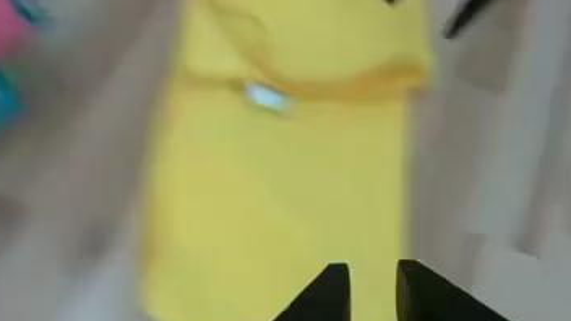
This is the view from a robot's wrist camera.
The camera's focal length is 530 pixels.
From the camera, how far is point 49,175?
28.4 centimeters

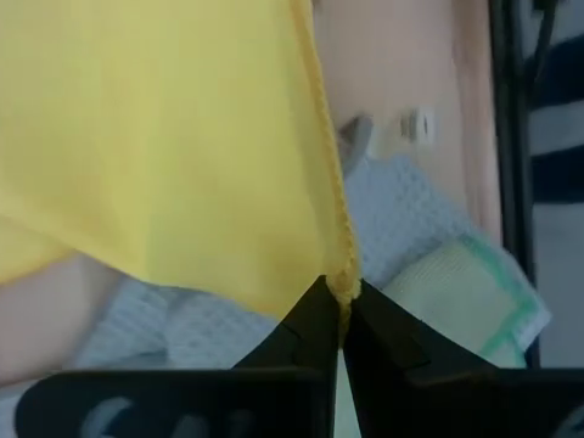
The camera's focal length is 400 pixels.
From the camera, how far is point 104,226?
18.5 centimeters

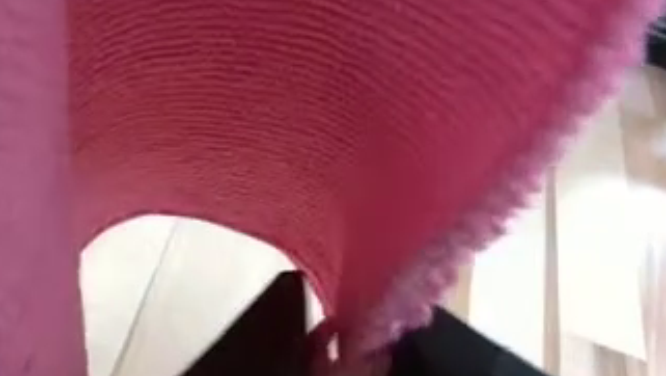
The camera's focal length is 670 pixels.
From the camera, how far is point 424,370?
7.4 centimeters

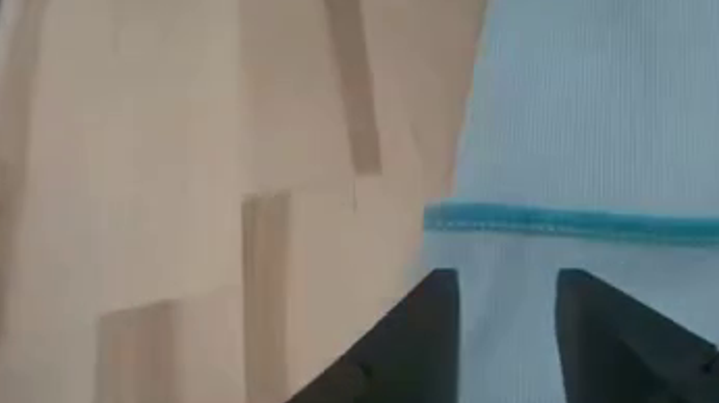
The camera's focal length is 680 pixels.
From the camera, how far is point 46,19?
26.6 centimeters

